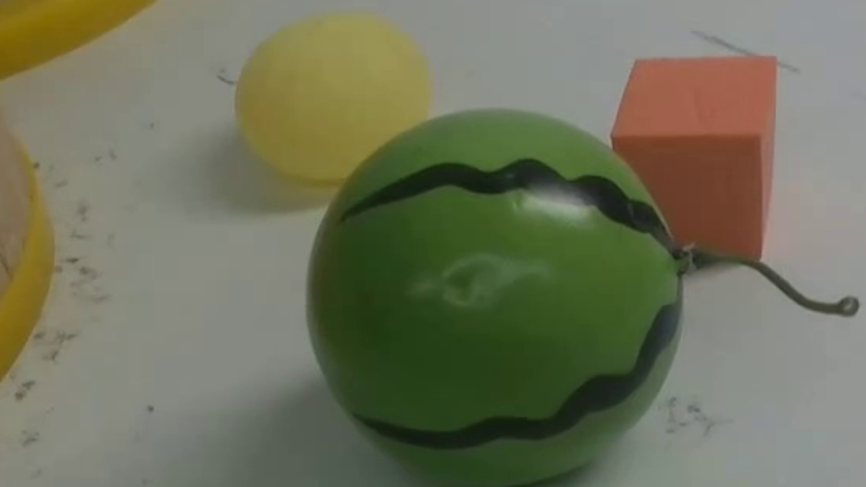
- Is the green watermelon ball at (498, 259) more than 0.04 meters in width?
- Yep.
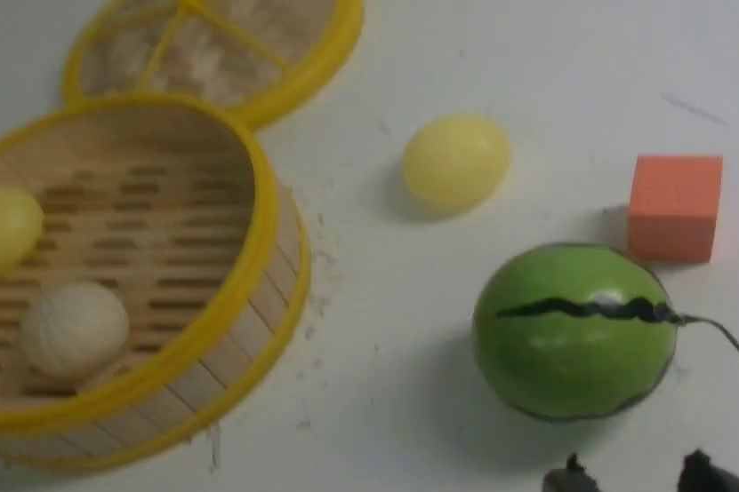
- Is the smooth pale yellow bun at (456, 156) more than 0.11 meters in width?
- Nope.
